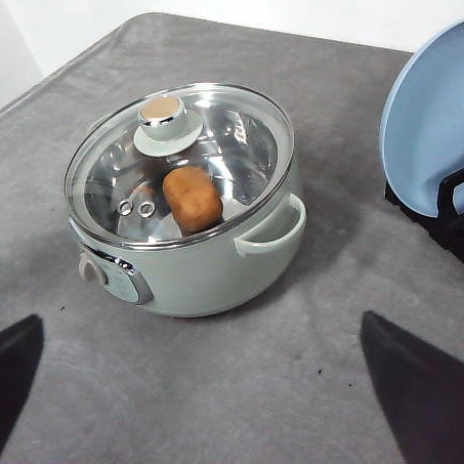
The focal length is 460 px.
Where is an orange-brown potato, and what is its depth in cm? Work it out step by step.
Location: (190, 192)
Edges: (171, 208), (214, 186)
Apparent size = √((214 − 171)² + (208 − 186)²) = 48 px
True size ≈ 5.2 cm
Depth = focal length × true size ÷ apparent size = 460 × 5.2 ÷ 48 = 49.8 cm
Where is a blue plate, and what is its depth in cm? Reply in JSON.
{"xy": [452, 111], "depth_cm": 47.2}
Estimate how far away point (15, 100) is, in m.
0.915
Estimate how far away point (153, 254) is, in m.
0.403
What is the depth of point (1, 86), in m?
1.565
